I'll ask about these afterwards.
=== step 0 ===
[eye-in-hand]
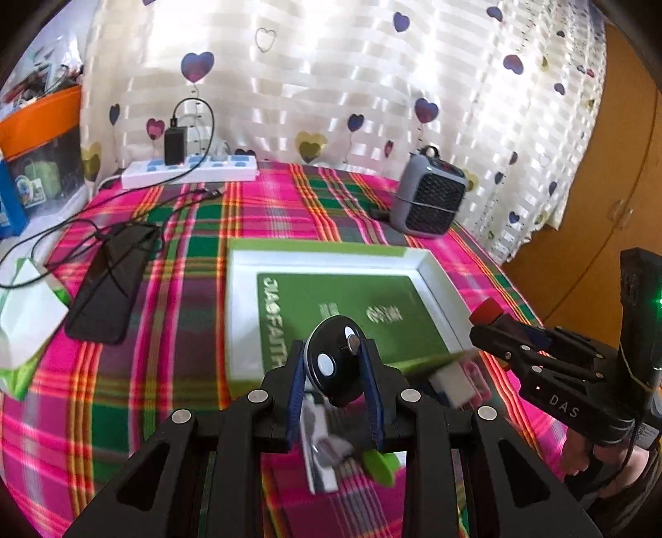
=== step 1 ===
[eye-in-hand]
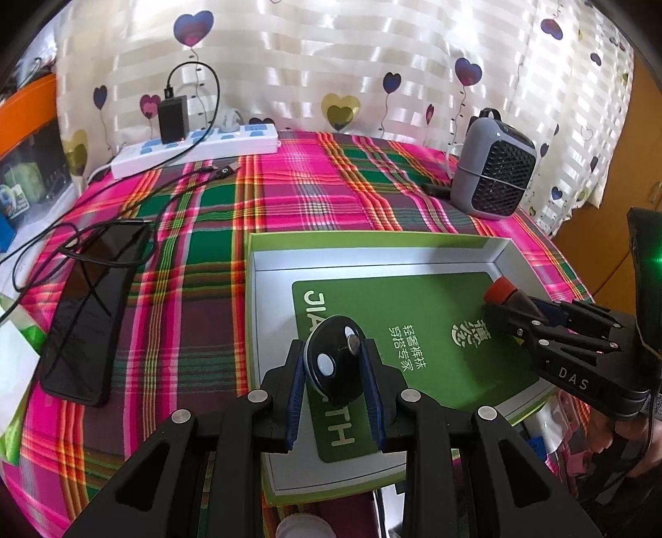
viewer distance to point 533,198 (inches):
26.2
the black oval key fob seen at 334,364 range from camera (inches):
4.4
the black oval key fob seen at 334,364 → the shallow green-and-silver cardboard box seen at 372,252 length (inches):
3.8
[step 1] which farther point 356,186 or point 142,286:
point 356,186
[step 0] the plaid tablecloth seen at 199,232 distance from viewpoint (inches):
11.0
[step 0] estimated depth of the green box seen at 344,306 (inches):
9.9
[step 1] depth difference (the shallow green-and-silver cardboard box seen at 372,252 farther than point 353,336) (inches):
2.5
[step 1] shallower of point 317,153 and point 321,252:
point 321,252
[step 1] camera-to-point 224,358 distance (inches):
5.2
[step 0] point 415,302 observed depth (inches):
11.2
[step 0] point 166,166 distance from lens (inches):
13.5
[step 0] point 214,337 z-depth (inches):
7.6
